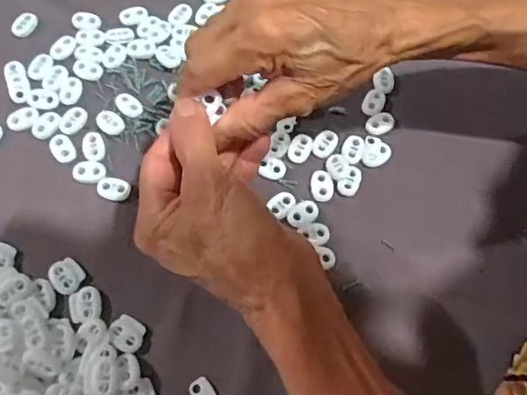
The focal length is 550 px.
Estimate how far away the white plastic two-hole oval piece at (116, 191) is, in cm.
37.5
